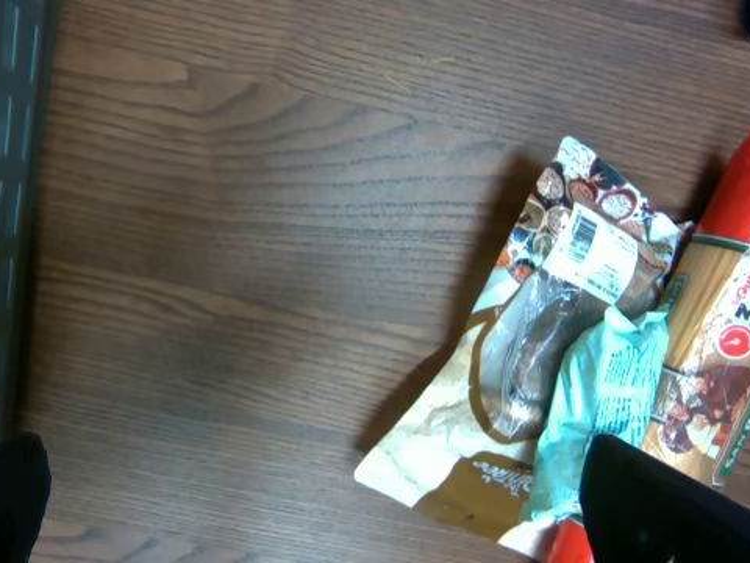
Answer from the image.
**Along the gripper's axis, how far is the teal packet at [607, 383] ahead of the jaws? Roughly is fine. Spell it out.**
fourteen centimetres

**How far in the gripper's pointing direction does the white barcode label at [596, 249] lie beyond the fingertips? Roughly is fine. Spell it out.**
eighteen centimetres

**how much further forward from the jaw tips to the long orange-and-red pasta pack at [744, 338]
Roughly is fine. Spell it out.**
sixteen centimetres

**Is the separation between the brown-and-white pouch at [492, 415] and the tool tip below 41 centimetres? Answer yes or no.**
yes

